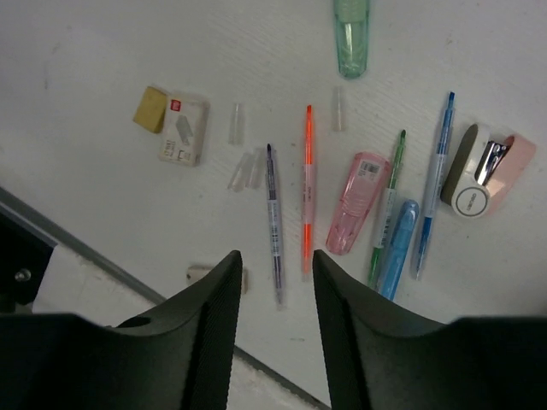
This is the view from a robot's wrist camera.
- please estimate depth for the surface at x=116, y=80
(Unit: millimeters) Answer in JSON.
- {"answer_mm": 287}
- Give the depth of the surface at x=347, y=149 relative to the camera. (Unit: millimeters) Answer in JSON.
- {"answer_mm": 265}
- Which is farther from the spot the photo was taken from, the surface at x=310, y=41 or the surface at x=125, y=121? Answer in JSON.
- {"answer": "surface at x=125, y=121"}
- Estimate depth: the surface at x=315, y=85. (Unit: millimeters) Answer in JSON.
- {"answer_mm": 260}
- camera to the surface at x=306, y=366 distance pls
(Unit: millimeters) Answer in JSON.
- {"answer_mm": 307}
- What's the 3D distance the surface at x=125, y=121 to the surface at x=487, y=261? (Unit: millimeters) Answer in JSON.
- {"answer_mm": 324}
